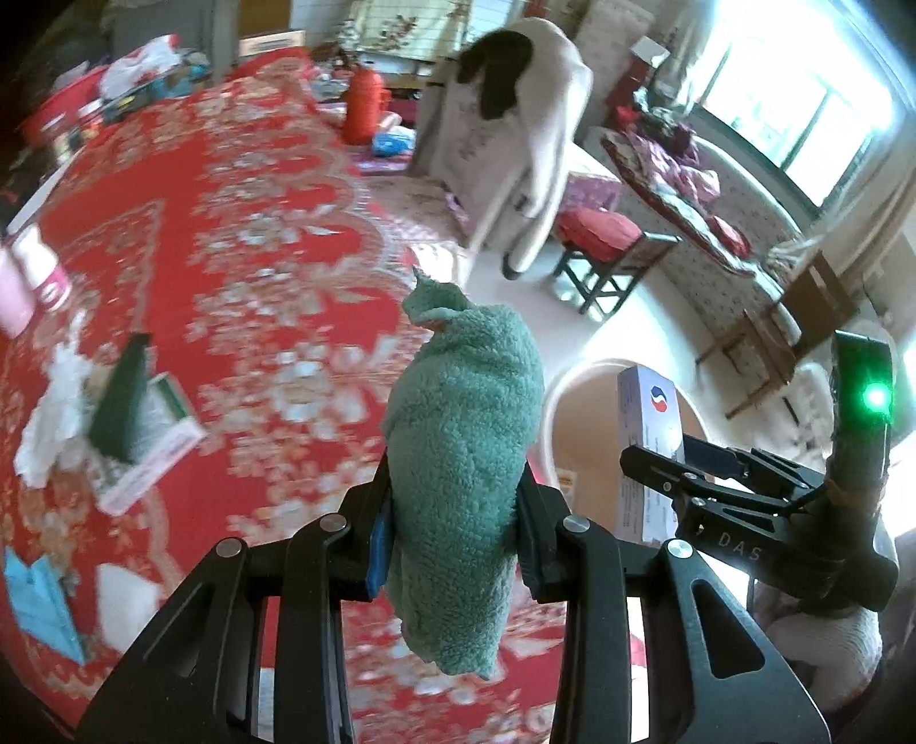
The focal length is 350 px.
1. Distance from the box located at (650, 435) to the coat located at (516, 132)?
~63.4cm
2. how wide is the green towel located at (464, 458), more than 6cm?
no
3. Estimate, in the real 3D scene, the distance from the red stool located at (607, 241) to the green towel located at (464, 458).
~139.8cm
